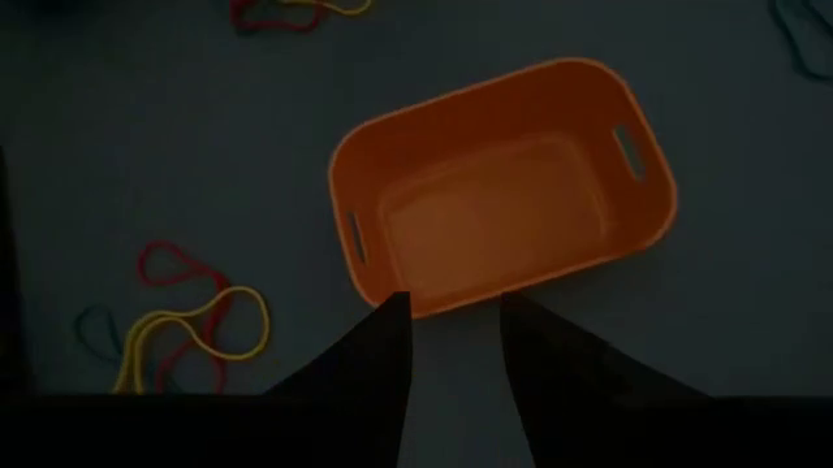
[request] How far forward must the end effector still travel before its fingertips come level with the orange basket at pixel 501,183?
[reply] 160 mm.
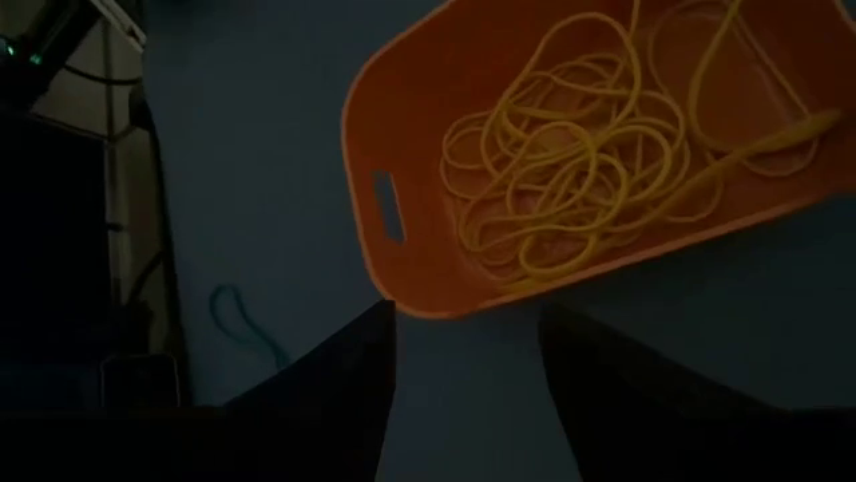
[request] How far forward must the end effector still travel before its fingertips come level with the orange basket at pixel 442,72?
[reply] 91 mm.
